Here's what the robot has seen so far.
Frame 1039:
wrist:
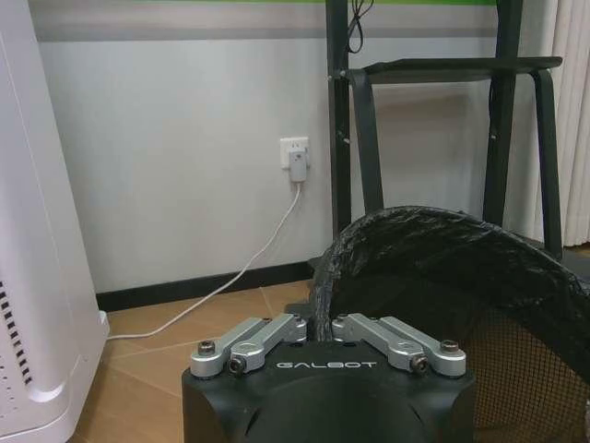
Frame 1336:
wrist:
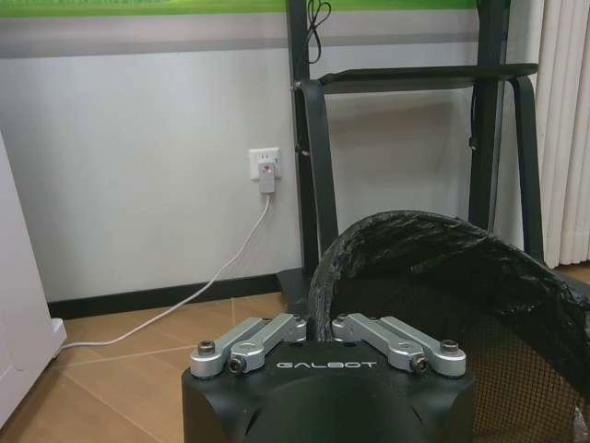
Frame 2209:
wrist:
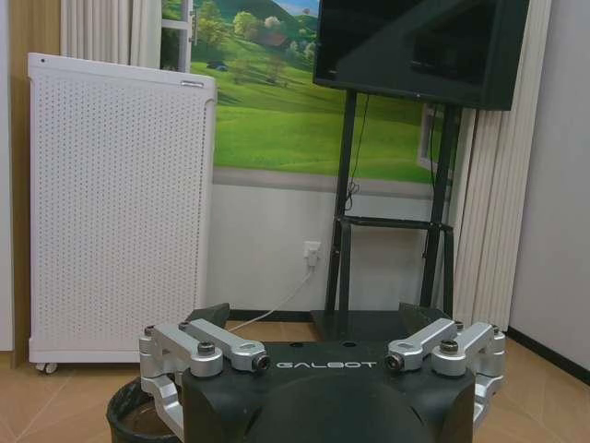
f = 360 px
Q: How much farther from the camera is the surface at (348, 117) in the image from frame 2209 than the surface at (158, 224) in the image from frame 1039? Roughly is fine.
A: 67 centimetres
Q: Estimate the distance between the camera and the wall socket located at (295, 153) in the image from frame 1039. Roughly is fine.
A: 100 centimetres
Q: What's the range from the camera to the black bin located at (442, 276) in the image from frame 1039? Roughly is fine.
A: 30 centimetres
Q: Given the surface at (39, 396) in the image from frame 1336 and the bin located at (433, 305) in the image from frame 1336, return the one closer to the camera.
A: the bin located at (433, 305) in the image from frame 1336
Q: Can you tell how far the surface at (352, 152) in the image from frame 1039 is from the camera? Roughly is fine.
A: 106 centimetres
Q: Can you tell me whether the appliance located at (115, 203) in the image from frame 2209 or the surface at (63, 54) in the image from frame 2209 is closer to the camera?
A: the appliance located at (115, 203) in the image from frame 2209
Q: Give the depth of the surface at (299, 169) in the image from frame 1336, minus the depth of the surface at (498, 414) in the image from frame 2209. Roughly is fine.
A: -38 centimetres
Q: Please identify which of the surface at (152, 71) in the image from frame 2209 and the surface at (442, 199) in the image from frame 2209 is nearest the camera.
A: the surface at (152, 71) in the image from frame 2209
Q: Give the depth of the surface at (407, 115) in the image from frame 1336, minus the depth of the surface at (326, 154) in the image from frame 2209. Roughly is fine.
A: -74 centimetres
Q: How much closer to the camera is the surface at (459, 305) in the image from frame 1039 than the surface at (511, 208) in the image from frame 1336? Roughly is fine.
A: 75 centimetres
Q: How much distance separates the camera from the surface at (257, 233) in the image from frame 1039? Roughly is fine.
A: 106 centimetres
